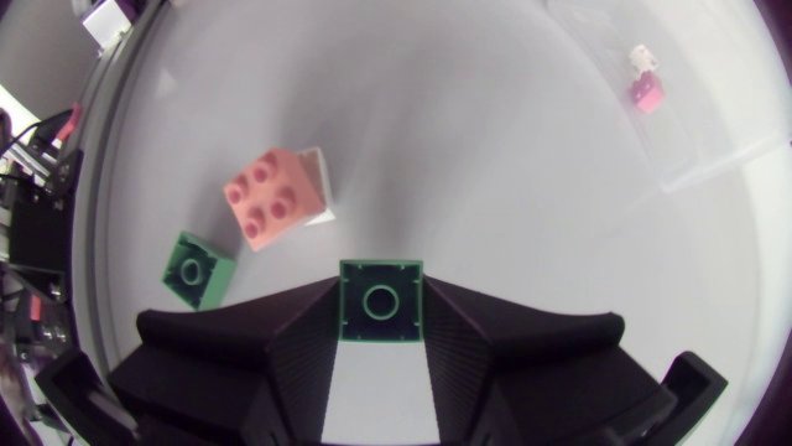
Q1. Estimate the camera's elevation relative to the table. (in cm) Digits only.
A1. 14.1

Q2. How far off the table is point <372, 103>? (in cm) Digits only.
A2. 0.0

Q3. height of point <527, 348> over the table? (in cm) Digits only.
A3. 9.8

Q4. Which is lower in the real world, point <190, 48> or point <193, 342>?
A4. point <190, 48>

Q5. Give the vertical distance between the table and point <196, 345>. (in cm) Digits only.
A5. 9.9

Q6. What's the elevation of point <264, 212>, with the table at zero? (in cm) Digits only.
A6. 3.9

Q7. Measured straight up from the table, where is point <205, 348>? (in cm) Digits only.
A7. 9.8

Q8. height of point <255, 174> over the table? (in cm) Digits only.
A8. 4.6

